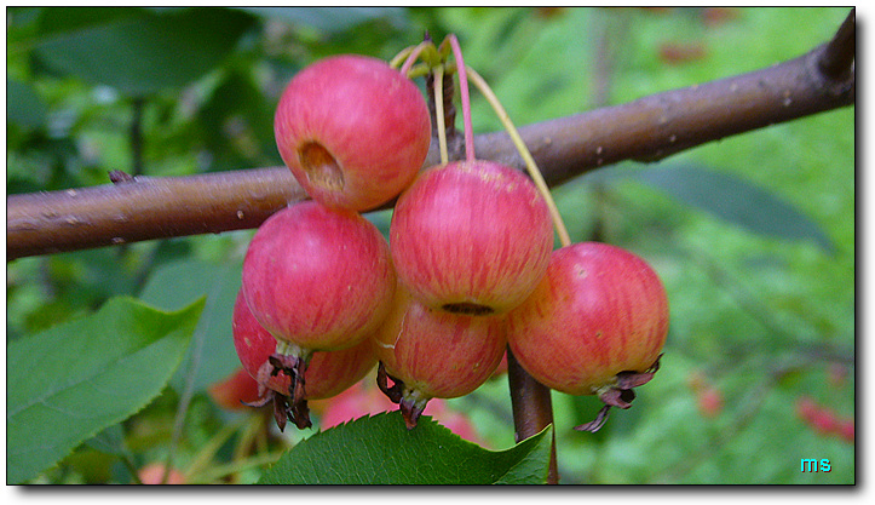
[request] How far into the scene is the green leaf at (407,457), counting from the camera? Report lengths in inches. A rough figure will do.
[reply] 7 in
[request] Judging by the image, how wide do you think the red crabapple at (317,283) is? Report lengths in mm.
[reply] 25 mm
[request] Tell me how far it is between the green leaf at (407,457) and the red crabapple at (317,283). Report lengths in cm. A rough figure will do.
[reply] 4 cm
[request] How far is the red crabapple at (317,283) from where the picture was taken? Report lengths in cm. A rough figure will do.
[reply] 16 cm
